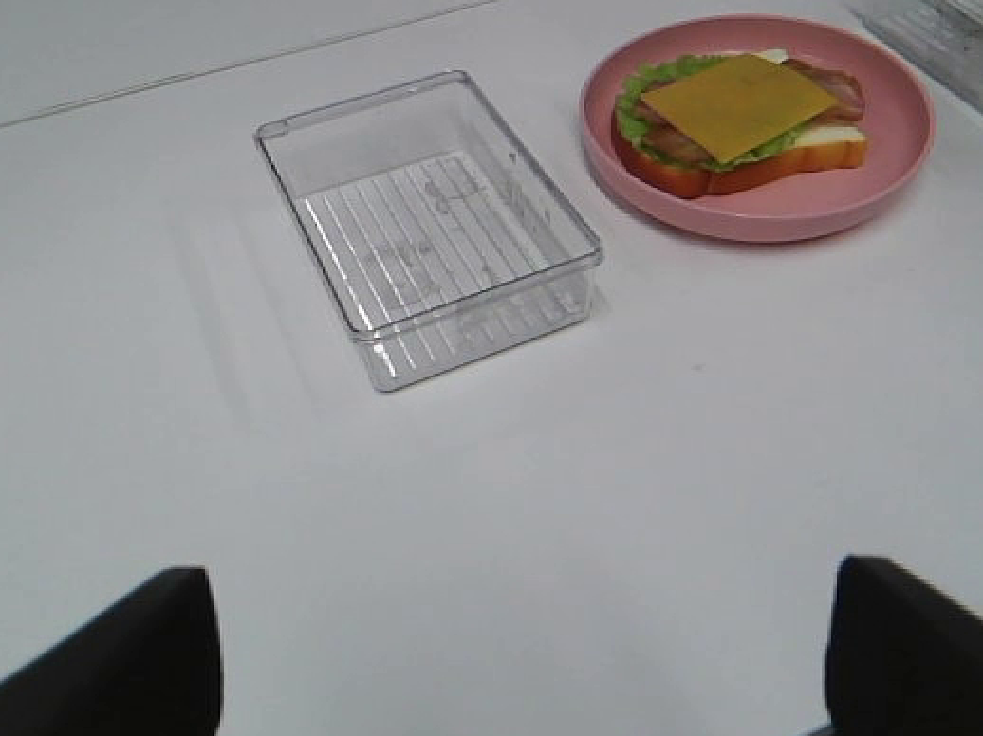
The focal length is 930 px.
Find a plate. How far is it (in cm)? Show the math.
Position in the image: (803, 205)
Edge pixels: (583, 128), (934, 128)
Apparent span = 934 - 583 = 351 px
Physical span ≈ 20.4 cm
Distance = focal length × physical span / apparent span = 930 × 20.4 / 351 = 54.1 cm
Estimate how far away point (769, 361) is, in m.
0.48
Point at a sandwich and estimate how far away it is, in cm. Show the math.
Position in the image: (720, 124)
Edge pixels: (611, 132), (861, 116)
Apparent span = √((861 - 611)² + (132 - 116)²) = 251 px
Physical span ≈ 15.0 cm
Distance = focal length × physical span / apparent span = 930 × 15.0 / 251 = 55.6 cm
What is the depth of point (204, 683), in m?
0.11
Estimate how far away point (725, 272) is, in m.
0.52
